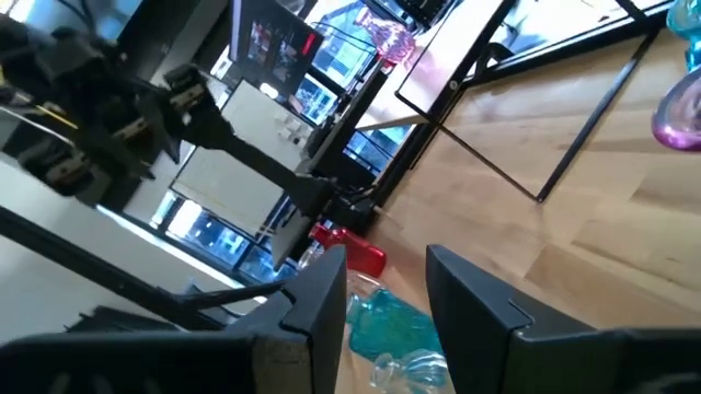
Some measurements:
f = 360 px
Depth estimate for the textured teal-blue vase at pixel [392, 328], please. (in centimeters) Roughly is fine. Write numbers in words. Thirty-two centimetres.
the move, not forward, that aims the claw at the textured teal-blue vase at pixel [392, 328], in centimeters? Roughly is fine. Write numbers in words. Right: two centimetres / down: seventeen centimetres.
